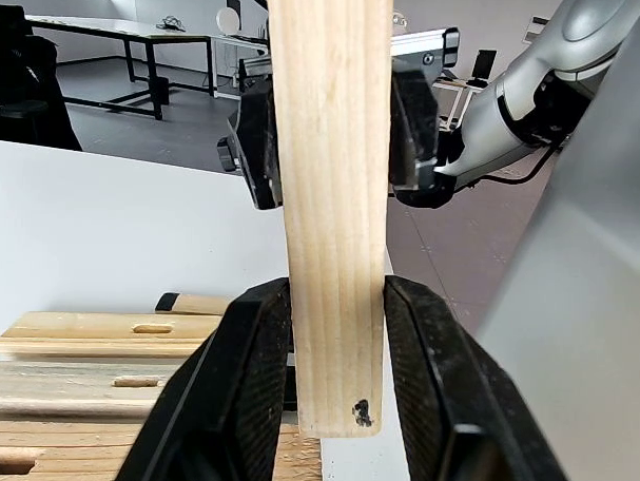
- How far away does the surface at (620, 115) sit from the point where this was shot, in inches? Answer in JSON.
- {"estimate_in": 7.4}
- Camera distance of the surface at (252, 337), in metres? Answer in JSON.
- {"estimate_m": 0.065}
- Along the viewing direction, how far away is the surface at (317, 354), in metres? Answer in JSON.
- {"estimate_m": 0.096}
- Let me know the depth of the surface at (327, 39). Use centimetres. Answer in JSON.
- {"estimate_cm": 8.2}
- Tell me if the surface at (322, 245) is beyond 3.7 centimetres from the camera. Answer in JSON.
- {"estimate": true}
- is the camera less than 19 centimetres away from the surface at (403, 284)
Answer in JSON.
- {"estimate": true}
